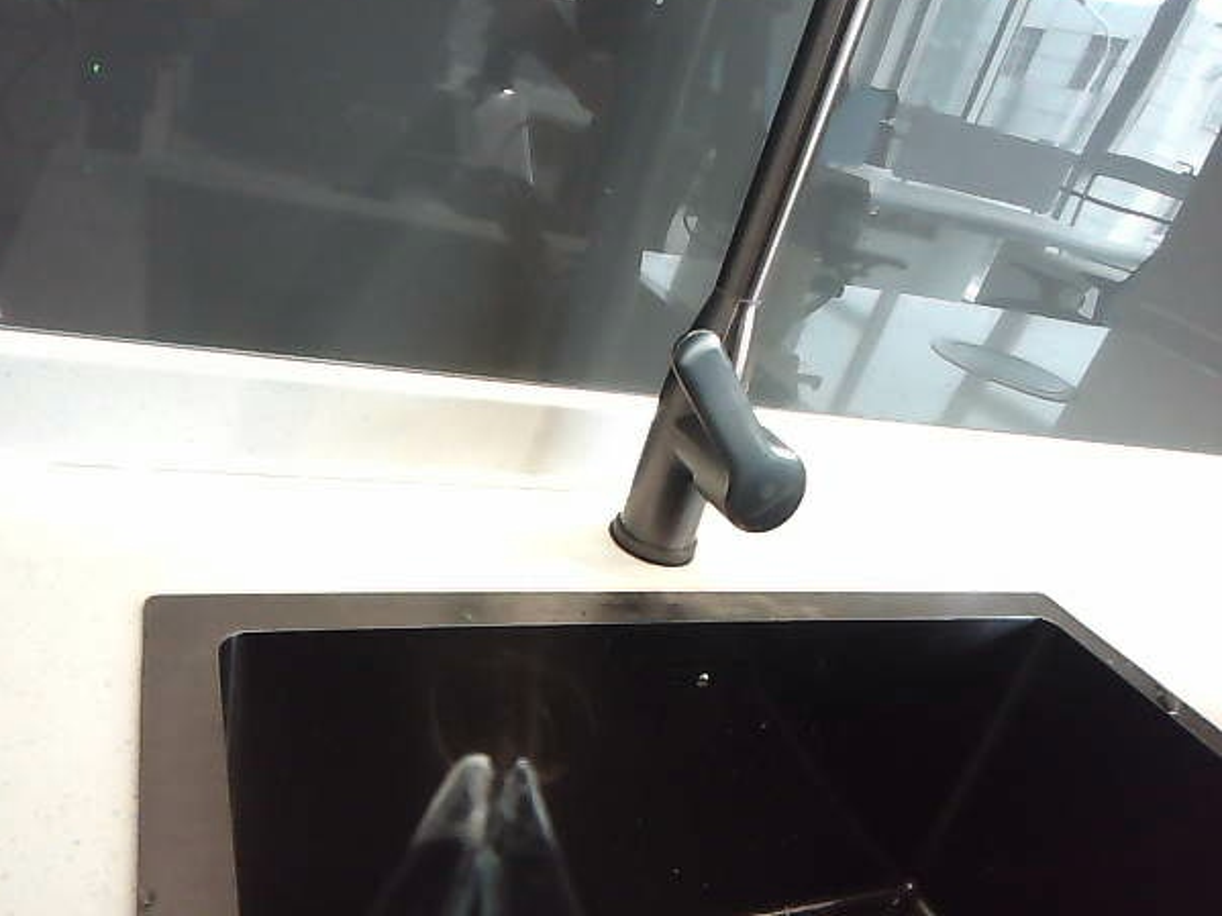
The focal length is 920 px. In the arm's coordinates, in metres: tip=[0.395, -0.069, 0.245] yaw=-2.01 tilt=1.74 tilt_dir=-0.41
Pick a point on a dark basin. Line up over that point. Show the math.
Dark basin: at (733, 774)
Going straight down, the gripper lands: below the picture
Gap right in the picture ~ 0.139 m
Gap up in the picture ~ 0.325 m
Picture right, in the arm's axes = (cos(yaw), sin(yaw)) = (cos(-2.01), sin(-2.01)) = (-0.425, -0.905)
Picture up, in the arm's axes = (-sin(yaw), cos(yaw)) = (0.905, -0.425)
Move = gap right * picture right + gap up * picture up = 0.139 * (-0.425, -0.905) + 0.325 * (0.905, -0.425) = (0.235, -0.264) m
New position = tip + move = (0.395, -0.069) + (0.235, -0.264) = (0.630, -0.333) m
Distance to move = sqrt(0.235**2 + (-0.264)**2) = 0.353 m
Already lined up (within 0.02 m)? 0.353 >= 0.02, so no
